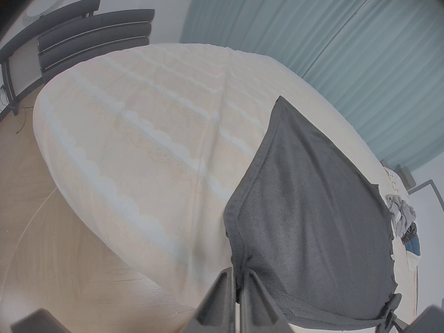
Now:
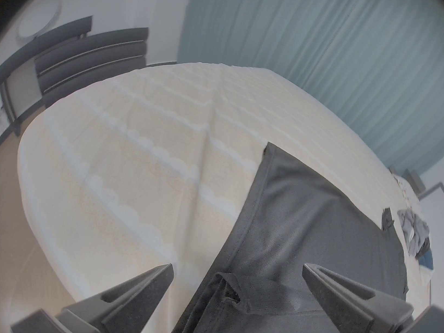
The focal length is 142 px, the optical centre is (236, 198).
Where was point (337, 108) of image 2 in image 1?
[334, 100]
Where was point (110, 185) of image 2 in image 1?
[145, 117]
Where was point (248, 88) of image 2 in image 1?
[252, 70]
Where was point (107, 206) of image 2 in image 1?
[142, 130]
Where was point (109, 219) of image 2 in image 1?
[144, 138]
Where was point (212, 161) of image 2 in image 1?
[227, 114]
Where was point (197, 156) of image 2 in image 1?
[216, 108]
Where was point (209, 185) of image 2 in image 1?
[226, 127]
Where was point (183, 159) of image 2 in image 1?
[205, 108]
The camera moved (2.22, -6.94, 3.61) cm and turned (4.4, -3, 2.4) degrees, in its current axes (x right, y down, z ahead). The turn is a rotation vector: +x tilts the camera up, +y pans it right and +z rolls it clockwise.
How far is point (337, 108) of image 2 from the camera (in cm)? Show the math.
Match in image 1: (334, 100)
Lens distortion: too large to triangulate
Depth ~ 102.8 cm
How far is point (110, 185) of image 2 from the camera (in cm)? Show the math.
Match in image 1: (145, 117)
Lens distortion: too large to triangulate
Depth ~ 11.5 cm
